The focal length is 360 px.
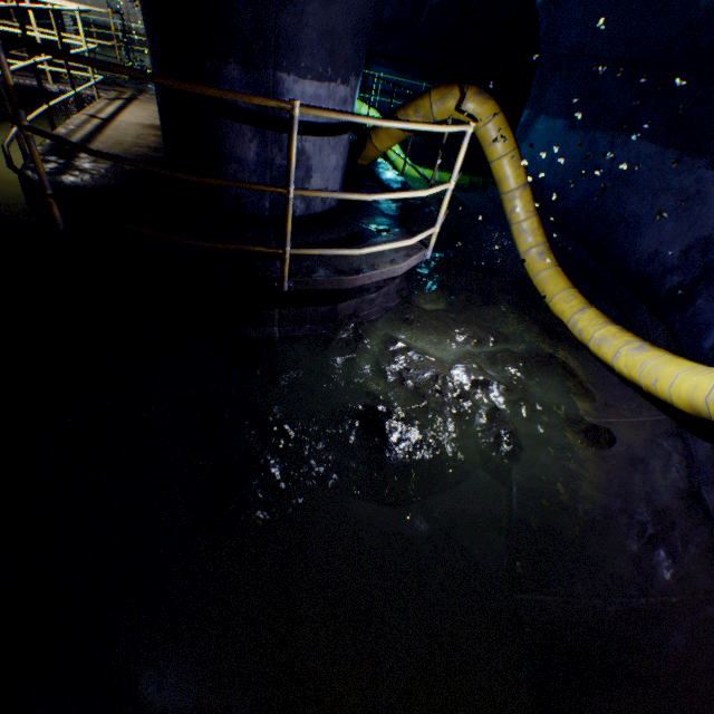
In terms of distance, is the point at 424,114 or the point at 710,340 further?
the point at 424,114

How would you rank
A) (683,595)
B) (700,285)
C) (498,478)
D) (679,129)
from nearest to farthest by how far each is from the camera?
1. (683,595)
2. (498,478)
3. (700,285)
4. (679,129)

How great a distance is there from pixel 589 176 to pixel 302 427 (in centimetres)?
690

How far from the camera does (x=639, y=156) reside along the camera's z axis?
5434 mm

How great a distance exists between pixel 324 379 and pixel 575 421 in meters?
2.49

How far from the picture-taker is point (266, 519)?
2.44 metres

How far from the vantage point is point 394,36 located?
32.4 feet

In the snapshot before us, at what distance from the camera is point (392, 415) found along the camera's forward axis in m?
3.06

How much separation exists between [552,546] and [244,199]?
421cm

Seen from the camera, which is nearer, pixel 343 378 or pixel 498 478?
pixel 498 478

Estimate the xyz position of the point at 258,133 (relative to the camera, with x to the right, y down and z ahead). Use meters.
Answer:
(-0.96, -2.16, 3.46)

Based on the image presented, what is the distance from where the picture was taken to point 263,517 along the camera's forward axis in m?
2.44

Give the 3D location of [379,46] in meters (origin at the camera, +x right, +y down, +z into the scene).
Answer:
(0.64, -8.67, 9.96)

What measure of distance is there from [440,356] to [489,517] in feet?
5.66

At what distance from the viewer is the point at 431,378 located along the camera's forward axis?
3.37 meters

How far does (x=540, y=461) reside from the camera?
3.15 metres

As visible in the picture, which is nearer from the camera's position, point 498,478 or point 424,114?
point 498,478

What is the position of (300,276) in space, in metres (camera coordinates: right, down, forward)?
(-0.49, -0.70, 3.11)

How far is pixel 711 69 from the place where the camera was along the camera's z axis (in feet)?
14.6

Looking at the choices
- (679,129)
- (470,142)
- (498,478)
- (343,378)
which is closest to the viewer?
(498,478)

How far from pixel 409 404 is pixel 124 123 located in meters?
6.47

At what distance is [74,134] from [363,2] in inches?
166

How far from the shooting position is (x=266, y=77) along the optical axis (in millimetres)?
3178
